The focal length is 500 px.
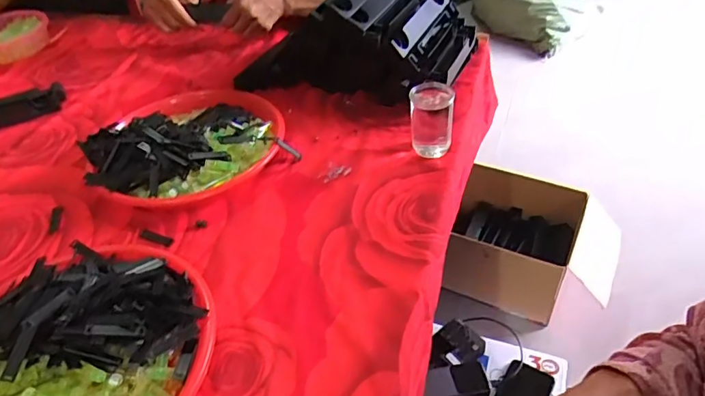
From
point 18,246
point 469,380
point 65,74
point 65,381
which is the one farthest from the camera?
point 65,74

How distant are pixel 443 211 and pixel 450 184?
5.0cm

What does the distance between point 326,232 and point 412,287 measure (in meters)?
0.124

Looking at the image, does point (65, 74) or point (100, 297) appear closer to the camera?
point (100, 297)

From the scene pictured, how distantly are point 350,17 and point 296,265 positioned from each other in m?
0.355

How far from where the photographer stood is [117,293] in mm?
447

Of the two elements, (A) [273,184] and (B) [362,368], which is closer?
(B) [362,368]

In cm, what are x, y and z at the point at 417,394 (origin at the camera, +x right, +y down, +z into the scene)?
(6.2, 19.0, 48.3)

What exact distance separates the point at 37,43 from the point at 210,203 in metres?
0.624

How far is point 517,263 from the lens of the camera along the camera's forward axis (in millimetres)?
985

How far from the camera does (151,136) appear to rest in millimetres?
622

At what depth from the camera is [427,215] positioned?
0.578m

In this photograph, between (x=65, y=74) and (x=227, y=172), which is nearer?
(x=227, y=172)

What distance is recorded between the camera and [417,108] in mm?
647

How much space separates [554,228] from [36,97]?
107.7cm

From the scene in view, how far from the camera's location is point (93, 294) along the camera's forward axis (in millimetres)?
438

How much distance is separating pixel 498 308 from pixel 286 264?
0.638 m

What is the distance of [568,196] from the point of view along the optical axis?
1.127m

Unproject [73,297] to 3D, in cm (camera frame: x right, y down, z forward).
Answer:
(-24.0, 8.5, 43.1)

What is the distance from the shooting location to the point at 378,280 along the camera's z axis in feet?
1.645

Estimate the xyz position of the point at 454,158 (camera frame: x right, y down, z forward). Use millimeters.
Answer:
(134, -52, 658)

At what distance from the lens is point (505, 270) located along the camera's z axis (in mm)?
998

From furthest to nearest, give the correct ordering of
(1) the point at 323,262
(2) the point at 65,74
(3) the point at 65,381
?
1. (2) the point at 65,74
2. (1) the point at 323,262
3. (3) the point at 65,381
